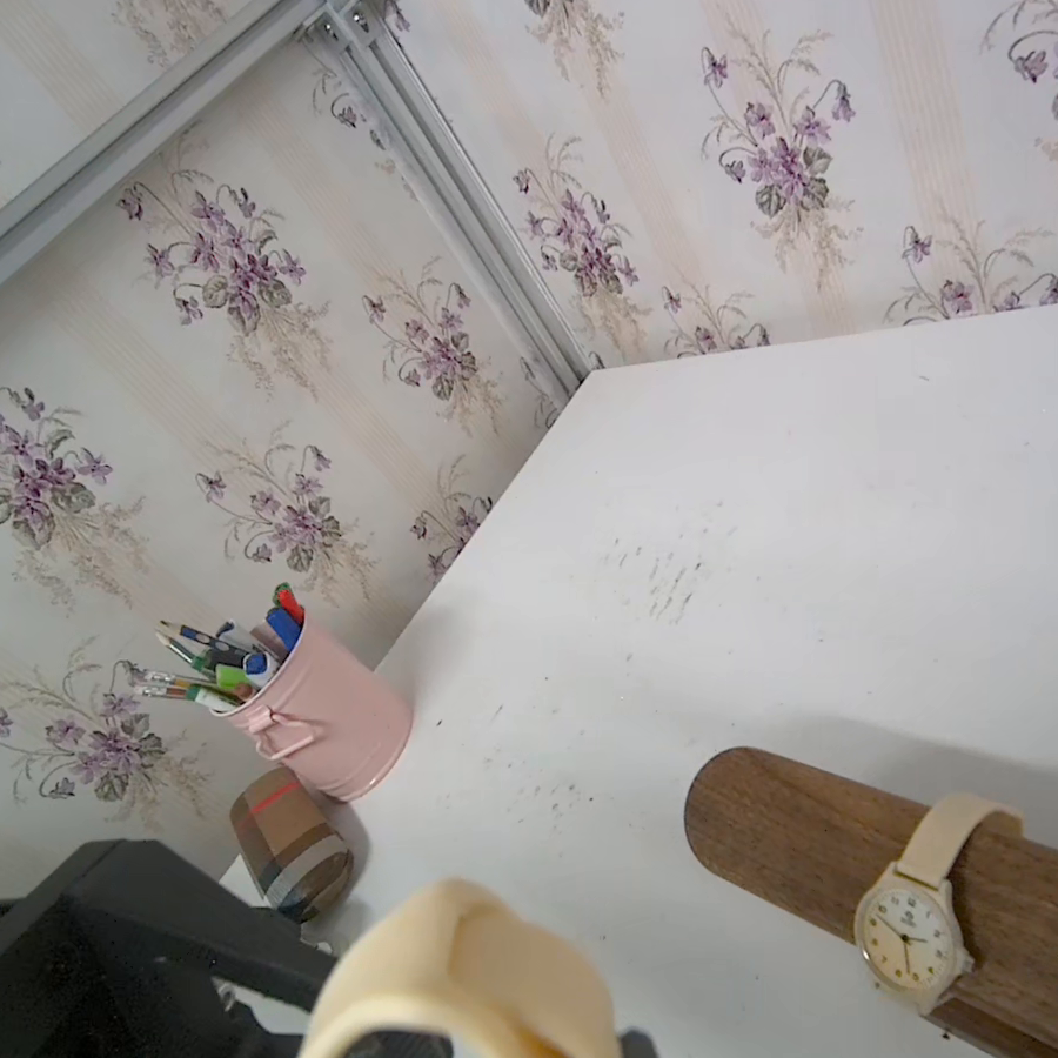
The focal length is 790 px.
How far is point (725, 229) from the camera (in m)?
0.651
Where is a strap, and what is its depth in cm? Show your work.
Location: (941, 838)
Edges: (897, 871), (997, 804)
Size in pixels = √((997 − 897)² + (871 − 804)²) = 120 px
Physical size ≈ 3.9 cm
Depth = focal length × physical size ÷ size in pixels = 790 × 3.9 ÷ 120 = 25.7 cm
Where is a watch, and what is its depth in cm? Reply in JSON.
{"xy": [909, 931], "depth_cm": 24.3}
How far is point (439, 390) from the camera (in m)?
0.797
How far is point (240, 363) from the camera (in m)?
0.674
